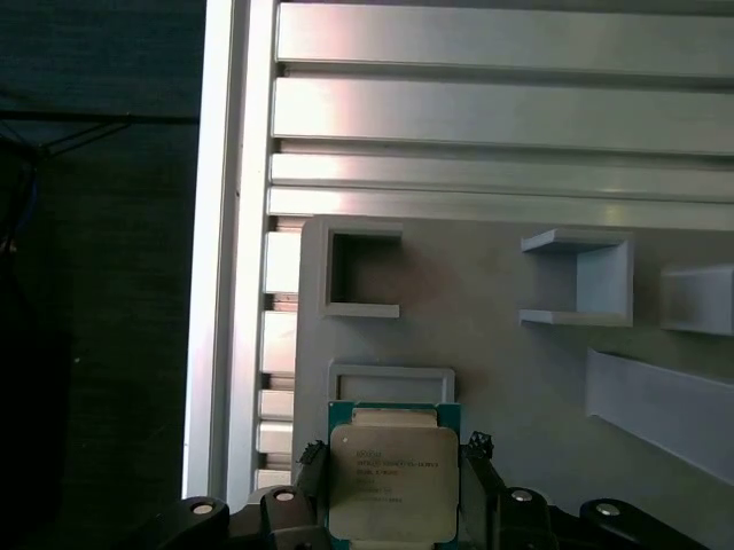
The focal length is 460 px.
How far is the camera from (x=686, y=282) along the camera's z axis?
20.4cm

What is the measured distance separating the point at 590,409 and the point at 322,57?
0.22 metres

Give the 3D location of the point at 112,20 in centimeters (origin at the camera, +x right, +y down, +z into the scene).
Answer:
(-61.9, -64.1, 110.0)

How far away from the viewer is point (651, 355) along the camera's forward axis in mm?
219

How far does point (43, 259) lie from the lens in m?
1.08

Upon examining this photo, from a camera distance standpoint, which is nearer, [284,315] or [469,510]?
[469,510]

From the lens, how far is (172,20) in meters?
1.09

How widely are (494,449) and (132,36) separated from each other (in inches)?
50.33

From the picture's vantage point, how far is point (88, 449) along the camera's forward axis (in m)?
1.06

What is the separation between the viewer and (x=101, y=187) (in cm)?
108.6

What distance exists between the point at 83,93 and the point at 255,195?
45.48 inches

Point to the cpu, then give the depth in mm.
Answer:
[392, 482], 150 mm

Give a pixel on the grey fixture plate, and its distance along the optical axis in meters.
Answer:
[516, 391], 0.219 meters

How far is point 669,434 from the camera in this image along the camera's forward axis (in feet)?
0.53

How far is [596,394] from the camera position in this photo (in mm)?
213

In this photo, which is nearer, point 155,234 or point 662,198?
point 662,198

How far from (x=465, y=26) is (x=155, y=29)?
1138 mm

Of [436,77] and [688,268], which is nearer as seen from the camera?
[688,268]

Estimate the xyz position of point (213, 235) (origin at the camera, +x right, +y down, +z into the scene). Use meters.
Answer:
(-0.076, -0.023, 0.228)
